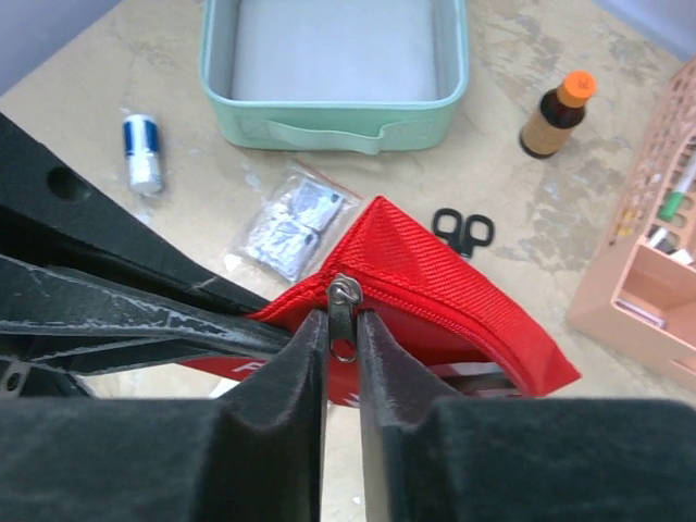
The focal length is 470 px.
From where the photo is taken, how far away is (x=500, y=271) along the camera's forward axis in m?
0.474

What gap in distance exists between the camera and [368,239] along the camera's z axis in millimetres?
149

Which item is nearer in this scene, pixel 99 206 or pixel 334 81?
pixel 99 206

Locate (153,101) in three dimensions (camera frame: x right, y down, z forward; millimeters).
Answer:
(-218, -178, 529)

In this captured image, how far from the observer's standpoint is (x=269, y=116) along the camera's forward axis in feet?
1.464

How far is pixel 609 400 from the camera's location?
34mm

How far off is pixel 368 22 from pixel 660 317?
1.469ft

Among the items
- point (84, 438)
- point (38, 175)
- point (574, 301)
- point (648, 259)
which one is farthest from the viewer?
point (574, 301)

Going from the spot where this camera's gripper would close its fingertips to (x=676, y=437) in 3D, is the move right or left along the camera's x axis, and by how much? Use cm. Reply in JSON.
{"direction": "right", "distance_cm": 2.4}

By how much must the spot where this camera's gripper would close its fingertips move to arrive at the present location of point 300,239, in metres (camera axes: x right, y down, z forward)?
(-0.045, -0.038, 0.320)

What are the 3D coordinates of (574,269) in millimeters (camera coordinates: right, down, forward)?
(229, 8, 475)

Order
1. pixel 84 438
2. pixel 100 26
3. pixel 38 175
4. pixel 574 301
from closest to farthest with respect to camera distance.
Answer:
pixel 84 438 < pixel 38 175 < pixel 574 301 < pixel 100 26

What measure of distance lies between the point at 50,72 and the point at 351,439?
20.74 inches

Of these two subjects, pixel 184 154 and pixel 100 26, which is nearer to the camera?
pixel 184 154

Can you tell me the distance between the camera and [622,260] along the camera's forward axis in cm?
39.6

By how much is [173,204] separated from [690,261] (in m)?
0.516

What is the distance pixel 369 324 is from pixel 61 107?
55.2 cm

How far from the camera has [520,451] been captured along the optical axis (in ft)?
0.104

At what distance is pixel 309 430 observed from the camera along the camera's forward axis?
0.084 metres

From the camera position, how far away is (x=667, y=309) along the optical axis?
0.451m

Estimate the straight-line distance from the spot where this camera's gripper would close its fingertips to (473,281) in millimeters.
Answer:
52

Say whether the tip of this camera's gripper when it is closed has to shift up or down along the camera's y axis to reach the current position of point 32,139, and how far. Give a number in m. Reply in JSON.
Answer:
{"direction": "up", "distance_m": 0.046}

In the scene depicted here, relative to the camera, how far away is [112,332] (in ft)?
0.395

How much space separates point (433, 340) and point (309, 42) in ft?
1.584

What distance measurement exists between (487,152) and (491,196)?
5.1 centimetres

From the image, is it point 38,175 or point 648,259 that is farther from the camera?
point 648,259

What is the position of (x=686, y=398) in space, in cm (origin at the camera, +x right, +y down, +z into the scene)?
(32.0, 13.0, 43.9)
